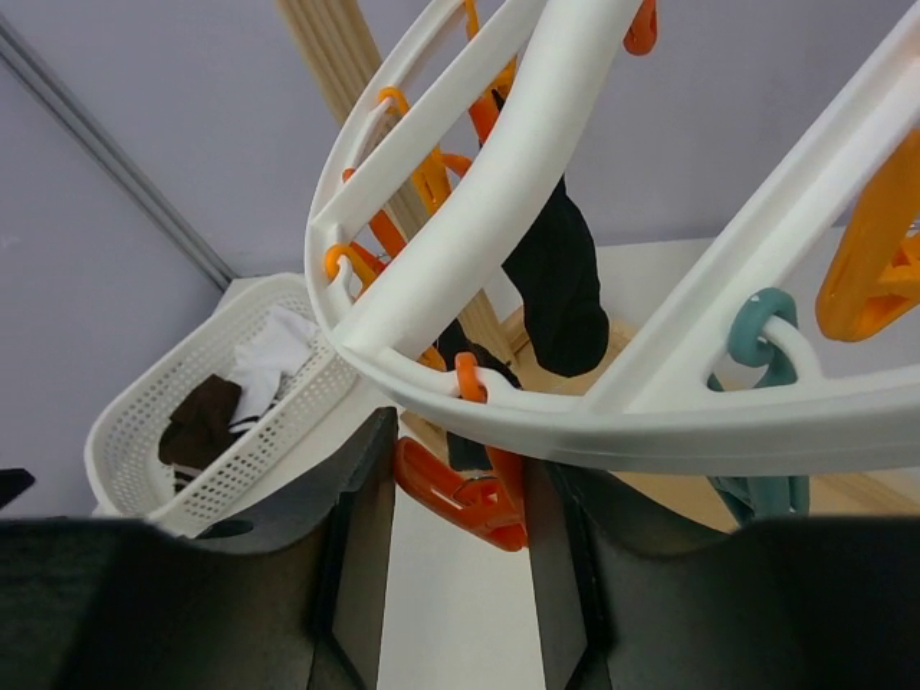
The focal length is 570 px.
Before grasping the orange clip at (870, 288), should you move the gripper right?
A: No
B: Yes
B
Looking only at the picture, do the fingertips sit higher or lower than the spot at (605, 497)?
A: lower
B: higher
B
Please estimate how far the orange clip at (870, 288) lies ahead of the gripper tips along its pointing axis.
17 millimeters
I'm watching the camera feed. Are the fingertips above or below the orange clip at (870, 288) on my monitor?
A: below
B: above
A
